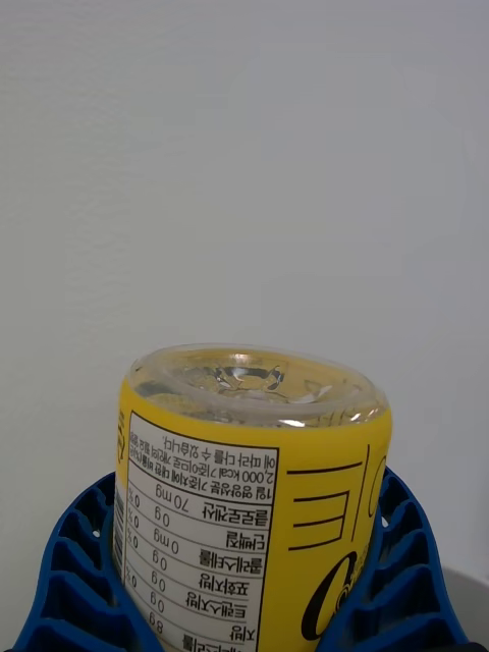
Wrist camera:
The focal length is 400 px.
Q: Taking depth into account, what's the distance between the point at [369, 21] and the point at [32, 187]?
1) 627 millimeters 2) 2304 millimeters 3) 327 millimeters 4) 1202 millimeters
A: 3
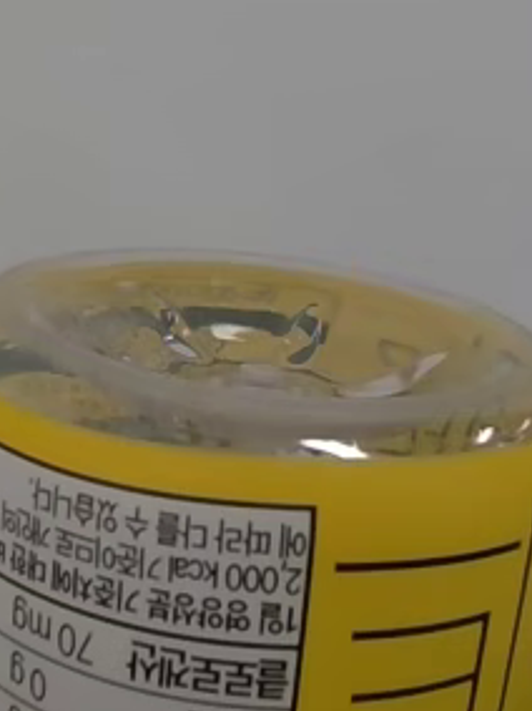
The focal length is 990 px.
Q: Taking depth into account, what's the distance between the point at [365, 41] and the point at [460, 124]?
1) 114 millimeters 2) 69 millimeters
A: 2
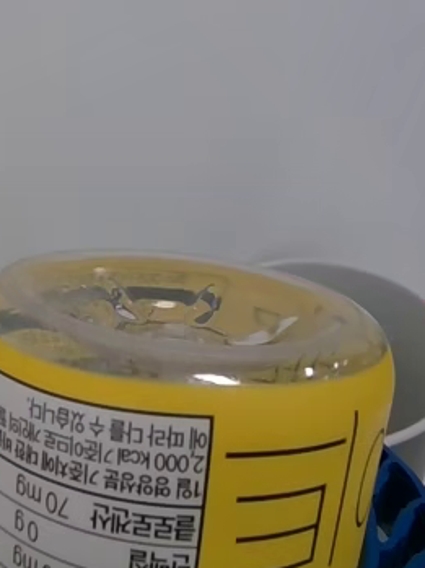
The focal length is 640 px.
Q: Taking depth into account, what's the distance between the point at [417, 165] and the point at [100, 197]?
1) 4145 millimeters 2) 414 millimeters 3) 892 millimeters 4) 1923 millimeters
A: 2
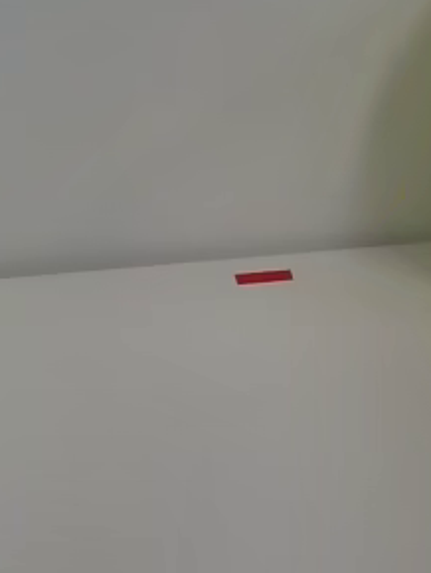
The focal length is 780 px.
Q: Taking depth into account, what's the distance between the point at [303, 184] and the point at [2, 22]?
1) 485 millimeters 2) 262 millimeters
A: 2
